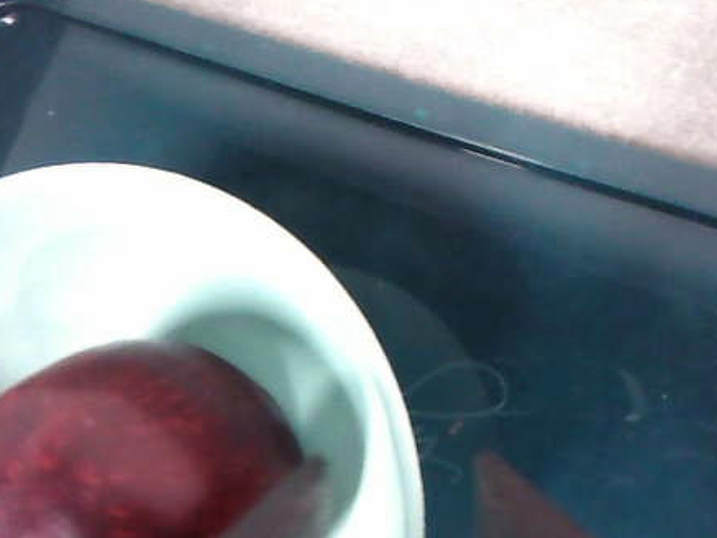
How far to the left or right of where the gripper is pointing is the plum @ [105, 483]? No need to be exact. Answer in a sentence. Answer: The side offset from the fingertips to the plum @ [105, 483] works out to 5 cm to the left.
